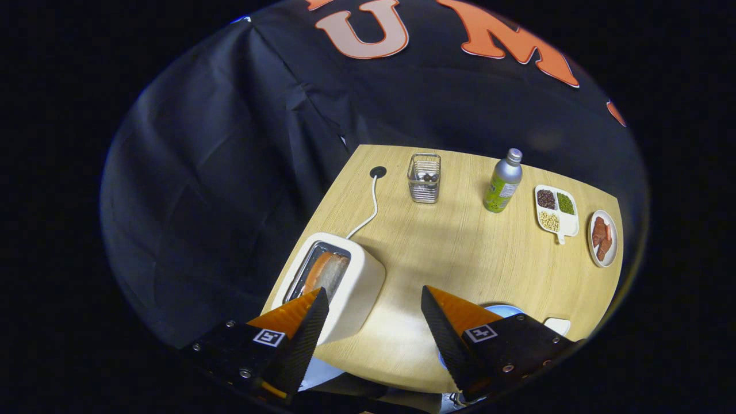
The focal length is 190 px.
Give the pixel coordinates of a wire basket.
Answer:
[424,178]

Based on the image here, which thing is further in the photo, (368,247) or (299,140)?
(299,140)

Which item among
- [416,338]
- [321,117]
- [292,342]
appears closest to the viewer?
[292,342]

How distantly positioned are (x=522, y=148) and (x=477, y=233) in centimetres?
40.8

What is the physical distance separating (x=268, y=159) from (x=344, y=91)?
19.41 inches

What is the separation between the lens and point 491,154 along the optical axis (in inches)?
22.18

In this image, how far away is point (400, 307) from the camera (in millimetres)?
359

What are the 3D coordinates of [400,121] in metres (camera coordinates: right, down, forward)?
(0.117, -0.464, 0.717)

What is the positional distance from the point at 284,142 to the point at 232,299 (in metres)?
0.823

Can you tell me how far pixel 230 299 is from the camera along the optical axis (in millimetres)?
513

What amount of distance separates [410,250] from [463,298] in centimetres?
17.7

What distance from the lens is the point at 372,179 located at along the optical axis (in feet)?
1.937

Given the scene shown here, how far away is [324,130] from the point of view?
2.713 ft

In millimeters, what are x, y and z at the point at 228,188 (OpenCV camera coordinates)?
(-534, -112, 541)

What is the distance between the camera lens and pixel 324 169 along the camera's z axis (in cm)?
97.6

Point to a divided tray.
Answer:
(555, 210)

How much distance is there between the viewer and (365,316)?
1.142ft

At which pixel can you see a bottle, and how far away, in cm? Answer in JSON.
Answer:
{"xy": [503, 183], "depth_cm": 31.1}

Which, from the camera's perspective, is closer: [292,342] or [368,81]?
[292,342]

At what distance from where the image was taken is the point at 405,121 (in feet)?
2.300

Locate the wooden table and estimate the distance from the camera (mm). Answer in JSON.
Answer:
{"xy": [460, 253], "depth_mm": 387}

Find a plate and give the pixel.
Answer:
(610,255)

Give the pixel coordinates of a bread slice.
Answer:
(325, 271)
